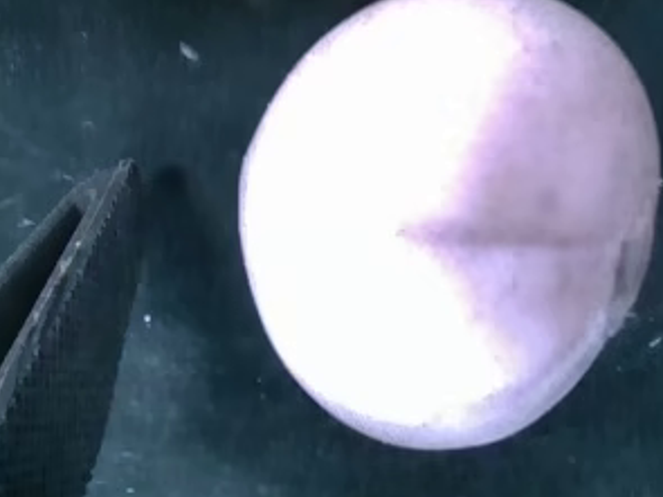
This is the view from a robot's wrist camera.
How wide is the pale mauve ball near (450, 176) where the fingers would close on it?
Answer:
About 2.2 inches
How far into the scene is the pale mauve ball near (450, 176), counting from the camera?
Answer:
About 3.3 inches
